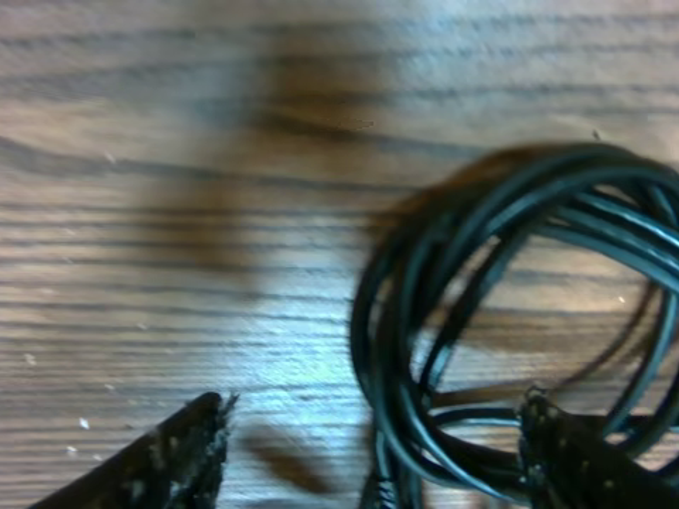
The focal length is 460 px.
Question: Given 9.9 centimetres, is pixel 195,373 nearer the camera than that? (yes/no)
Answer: no

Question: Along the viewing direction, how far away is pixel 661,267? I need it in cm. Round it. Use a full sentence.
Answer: Along the camera's viewing axis, pixel 661,267 is 10 centimetres out.

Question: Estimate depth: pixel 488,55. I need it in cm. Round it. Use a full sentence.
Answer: Pixel 488,55 appears at a camera distance of 10 centimetres.

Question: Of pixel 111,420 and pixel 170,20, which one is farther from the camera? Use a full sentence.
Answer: Of the pair pixel 170,20 and pixel 111,420, the one farther out is pixel 111,420.

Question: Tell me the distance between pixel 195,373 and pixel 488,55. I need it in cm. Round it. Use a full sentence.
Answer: The real-world distance between pixel 195,373 and pixel 488,55 is approximately 11 centimetres.

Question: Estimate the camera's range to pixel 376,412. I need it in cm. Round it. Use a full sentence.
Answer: Measured from the camera, pixel 376,412 is 9 centimetres away.

